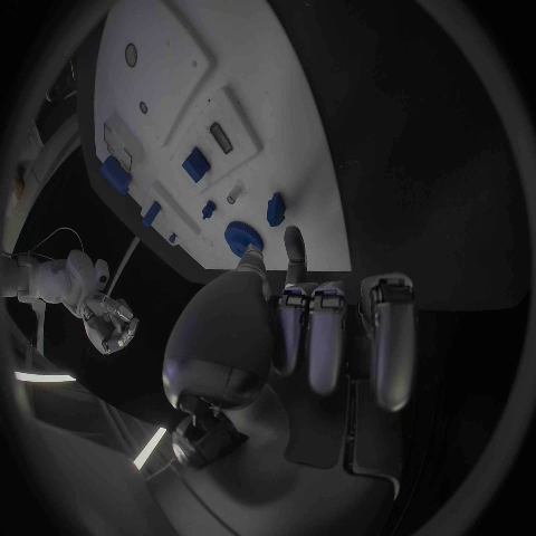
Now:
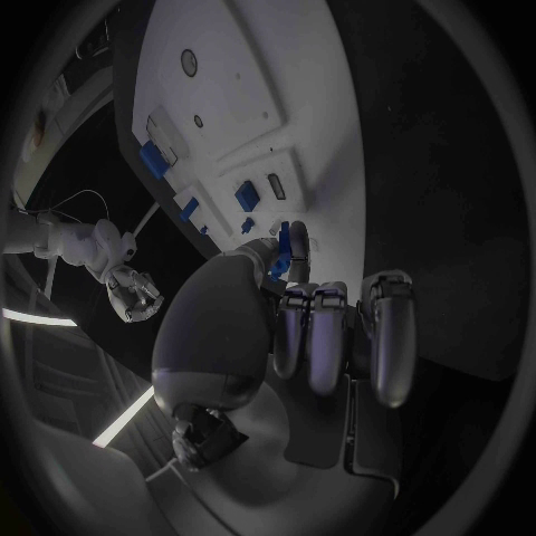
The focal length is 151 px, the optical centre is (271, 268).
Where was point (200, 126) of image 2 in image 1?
[145, 112]
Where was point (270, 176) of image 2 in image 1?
[212, 128]
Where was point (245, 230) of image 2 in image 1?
[206, 215]
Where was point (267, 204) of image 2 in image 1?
[218, 168]
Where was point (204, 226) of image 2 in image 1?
[173, 233]
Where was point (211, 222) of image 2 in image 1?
[178, 226]
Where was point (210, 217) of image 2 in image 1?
[175, 219]
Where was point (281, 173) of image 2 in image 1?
[221, 117]
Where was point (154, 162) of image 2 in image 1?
[116, 176]
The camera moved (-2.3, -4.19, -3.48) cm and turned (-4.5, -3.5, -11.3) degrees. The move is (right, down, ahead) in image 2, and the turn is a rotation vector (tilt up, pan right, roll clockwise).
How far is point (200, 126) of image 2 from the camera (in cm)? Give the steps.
Same point in image 1: (145, 112)
Lens distortion: too large to triangulate
Depth by eye ~ 12.4 cm
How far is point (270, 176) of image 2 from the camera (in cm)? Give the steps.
Same point in image 1: (212, 128)
Lens distortion: too large to triangulate
Depth by eye ~ 13.0 cm
